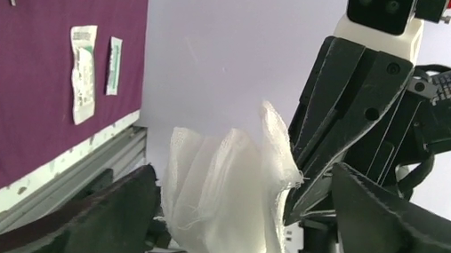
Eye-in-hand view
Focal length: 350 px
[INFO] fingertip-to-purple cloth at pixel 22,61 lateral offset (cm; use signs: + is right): -23.3
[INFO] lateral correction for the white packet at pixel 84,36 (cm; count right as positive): -22.9
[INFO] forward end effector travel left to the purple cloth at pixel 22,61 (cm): 19.0
